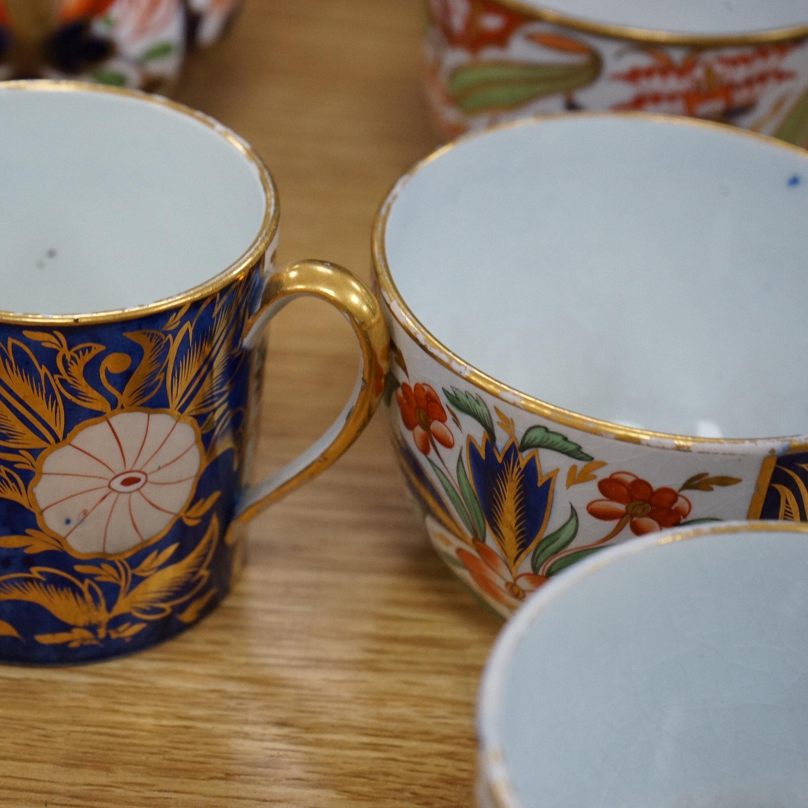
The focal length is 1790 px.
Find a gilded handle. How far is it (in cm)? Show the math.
Pixel: (362, 392)
Edge pixels: (296, 487), (340, 266)
Size in pixels = √((340 − 296)² + (487 − 266)²) = 225 px
Physical size ≈ 3.2 cm
Depth = focal length × physical size / size in pixels = 1790 × 3.2 / 225 = 25.5 cm
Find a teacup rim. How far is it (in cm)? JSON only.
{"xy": [57, 320], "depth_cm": 23.3}
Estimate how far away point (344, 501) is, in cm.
29.9
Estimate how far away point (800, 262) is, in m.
0.300
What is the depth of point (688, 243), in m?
0.312
